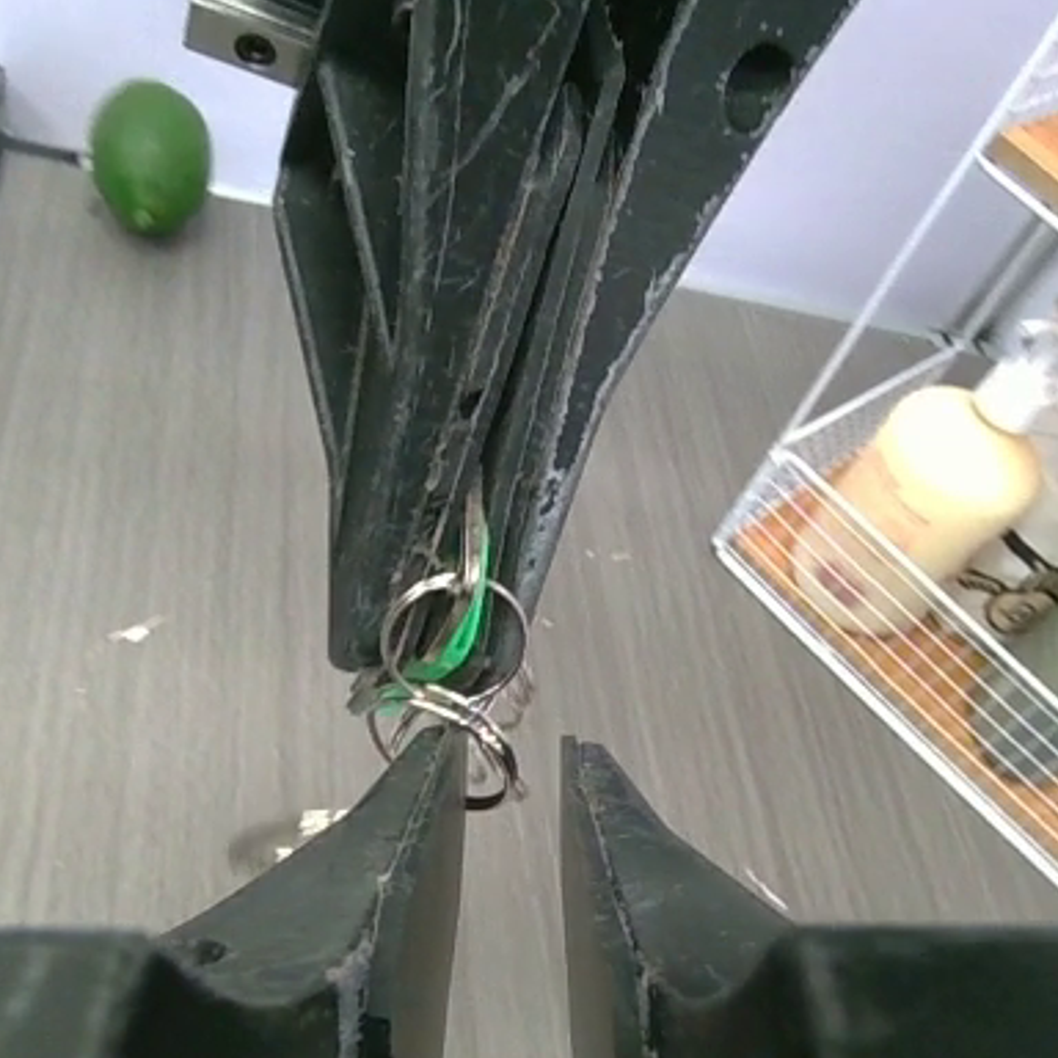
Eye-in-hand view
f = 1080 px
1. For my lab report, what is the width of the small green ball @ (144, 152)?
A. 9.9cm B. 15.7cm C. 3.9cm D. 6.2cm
D.
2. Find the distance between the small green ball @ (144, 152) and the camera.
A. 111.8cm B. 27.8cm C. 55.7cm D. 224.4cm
C.
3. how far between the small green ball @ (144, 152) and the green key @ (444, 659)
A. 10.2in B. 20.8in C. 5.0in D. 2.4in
B.
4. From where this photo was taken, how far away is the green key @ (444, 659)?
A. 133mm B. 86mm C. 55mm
A.
